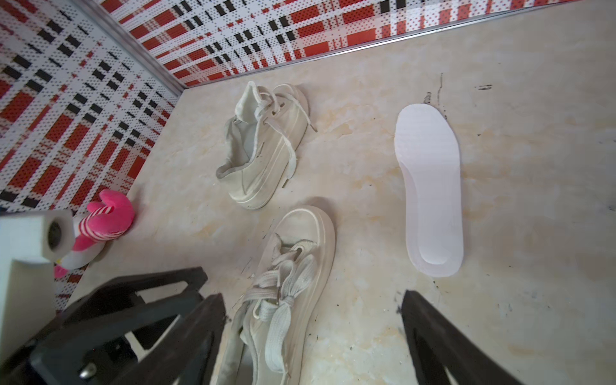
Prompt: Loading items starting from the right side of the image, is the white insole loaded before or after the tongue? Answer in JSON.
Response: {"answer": "before"}

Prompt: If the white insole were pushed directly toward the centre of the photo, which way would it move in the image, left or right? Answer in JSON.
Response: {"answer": "left"}

